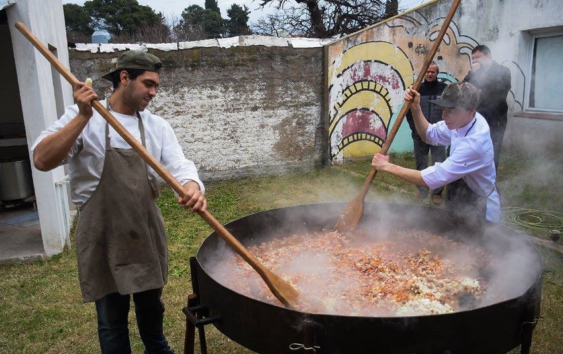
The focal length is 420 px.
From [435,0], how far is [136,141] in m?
8.50

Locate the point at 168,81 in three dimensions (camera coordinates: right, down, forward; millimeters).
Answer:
(-1933, -1627, 7156)

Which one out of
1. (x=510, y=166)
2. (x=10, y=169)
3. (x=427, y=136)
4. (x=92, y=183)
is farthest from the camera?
(x=510, y=166)

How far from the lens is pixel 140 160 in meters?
2.40

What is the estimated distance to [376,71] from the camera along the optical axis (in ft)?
28.6

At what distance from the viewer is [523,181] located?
713 centimetres

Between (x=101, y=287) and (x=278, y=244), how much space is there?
1462mm

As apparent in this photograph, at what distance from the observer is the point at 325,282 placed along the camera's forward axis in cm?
274

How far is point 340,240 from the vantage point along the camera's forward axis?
3438 mm

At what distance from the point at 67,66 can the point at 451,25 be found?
773cm

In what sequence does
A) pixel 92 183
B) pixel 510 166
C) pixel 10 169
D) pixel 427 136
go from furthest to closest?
1. pixel 510 166
2. pixel 10 169
3. pixel 427 136
4. pixel 92 183

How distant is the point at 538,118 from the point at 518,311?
798cm

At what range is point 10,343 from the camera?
342 cm

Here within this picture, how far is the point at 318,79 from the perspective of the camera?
828cm

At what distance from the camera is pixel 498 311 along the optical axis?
194 centimetres

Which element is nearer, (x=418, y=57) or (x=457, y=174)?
(x=457, y=174)

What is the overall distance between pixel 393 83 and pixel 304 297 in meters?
7.29

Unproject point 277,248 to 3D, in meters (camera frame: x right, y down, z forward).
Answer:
(-0.03, 0.58, 3.39)

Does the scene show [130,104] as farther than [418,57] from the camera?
No

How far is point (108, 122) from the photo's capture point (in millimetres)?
2195

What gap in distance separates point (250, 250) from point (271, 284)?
104 cm

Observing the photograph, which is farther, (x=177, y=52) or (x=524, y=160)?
(x=524, y=160)

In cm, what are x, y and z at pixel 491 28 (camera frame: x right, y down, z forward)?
(464, -329, 926)
